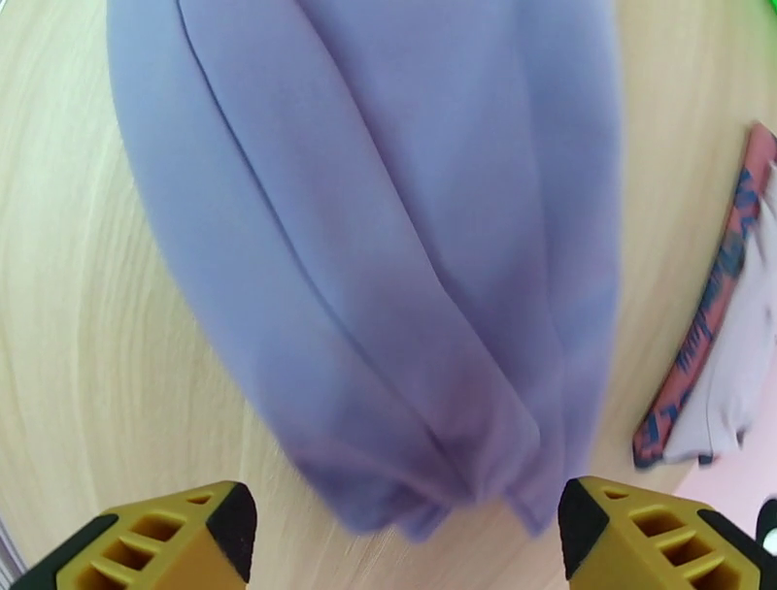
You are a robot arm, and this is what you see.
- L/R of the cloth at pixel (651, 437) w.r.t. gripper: Right
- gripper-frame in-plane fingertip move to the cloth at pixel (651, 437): Right 188 mm, down 122 mm
